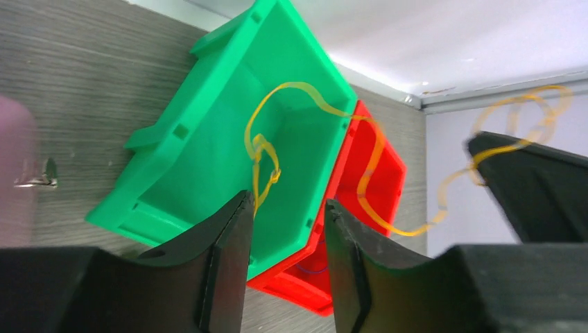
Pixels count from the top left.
Query: At what distance from the camera does the surface at (159, 48) appear? Round it. Write numbers in words.
Result: Eight inches.
Query: How far from the camera would you say the surface at (152, 30) is? Round it. Write numbers in words.
Result: Eight inches.
Query: Need to know how much deeper the surface at (464, 209) is than the surface at (357, 81). Round it. Write numbers in words.
Result: Seven inches.
Query: How much distance separates the camera from the surface at (476, 128)? Round it. Write numbers in words.
Result: Twenty-two inches.
Query: Not the pixel distance, the real one: how far is the surface at (476, 128) from the surface at (152, 30)? Round it. Write numbers in words.
Result: Twenty-three inches.
